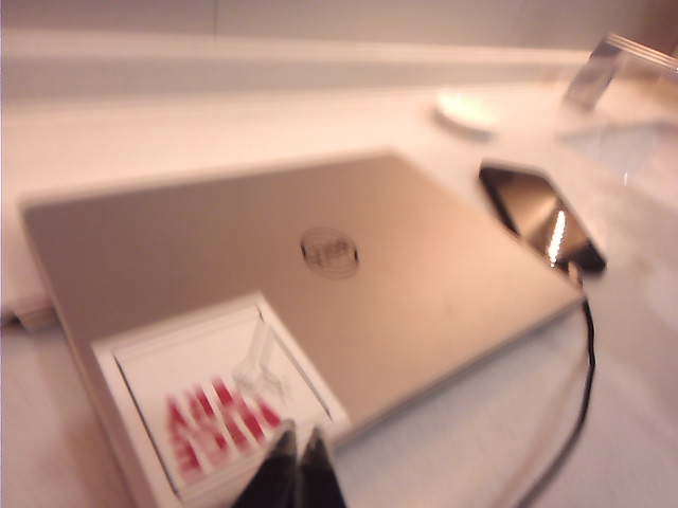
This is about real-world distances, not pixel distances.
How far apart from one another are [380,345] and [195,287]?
0.112 meters

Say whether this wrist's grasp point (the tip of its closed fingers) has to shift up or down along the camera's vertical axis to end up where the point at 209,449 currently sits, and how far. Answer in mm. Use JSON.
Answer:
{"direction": "down", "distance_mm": 45}

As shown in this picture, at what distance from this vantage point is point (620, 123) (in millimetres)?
833

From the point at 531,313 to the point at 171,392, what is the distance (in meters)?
0.233

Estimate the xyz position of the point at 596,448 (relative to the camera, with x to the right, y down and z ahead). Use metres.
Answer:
(0.144, 0.112, 0.280)

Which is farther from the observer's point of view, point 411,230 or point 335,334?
point 411,230

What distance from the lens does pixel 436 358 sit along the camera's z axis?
278 millimetres

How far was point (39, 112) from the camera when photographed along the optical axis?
42.3 cm

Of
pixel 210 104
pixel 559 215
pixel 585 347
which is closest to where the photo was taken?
pixel 585 347

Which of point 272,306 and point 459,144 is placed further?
point 459,144

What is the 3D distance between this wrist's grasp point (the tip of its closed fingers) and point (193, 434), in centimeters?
13.6

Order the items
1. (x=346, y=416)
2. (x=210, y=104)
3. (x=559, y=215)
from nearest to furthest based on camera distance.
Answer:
(x=346, y=416) → (x=559, y=215) → (x=210, y=104)

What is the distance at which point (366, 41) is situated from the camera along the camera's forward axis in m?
0.610

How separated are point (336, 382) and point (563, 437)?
5.54 inches

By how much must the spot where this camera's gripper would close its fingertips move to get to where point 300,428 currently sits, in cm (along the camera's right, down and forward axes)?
(-1.3, 4.3, 13.0)

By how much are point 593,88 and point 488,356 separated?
68.7cm

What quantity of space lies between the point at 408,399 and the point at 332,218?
15.9cm

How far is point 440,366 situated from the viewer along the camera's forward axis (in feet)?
0.896

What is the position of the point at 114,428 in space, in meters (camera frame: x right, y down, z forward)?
(-0.099, 0.074, 0.206)

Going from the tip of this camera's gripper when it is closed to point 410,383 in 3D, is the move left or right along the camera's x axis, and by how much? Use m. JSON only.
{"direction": "right", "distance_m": 0.043}

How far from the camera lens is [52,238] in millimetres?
282

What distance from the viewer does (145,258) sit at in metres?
0.287

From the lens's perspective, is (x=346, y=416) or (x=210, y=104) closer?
(x=346, y=416)

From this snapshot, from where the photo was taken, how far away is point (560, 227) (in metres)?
0.459

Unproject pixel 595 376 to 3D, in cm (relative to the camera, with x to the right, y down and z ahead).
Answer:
(16.7, 8.2, 32.7)

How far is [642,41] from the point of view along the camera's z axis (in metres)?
1.045

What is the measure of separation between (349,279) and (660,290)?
30.3 centimetres
